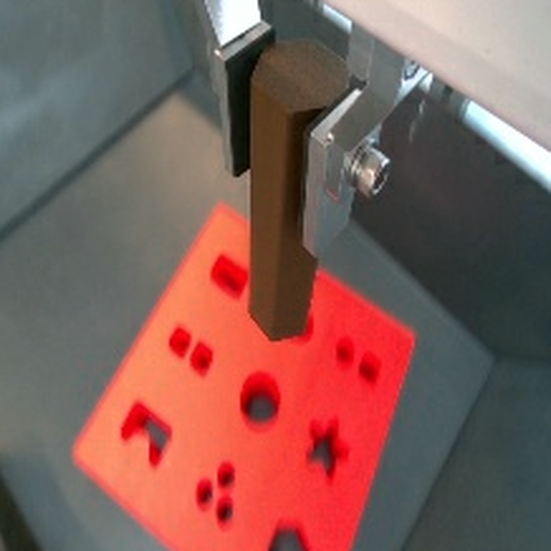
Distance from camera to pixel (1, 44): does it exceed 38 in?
No.
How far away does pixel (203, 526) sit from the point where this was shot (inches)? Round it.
13 in.
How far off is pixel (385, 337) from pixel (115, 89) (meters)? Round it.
0.42 m.
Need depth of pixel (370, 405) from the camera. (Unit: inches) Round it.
14 in.
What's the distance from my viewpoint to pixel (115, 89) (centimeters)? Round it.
52 cm.
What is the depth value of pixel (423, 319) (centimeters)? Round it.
45 cm.
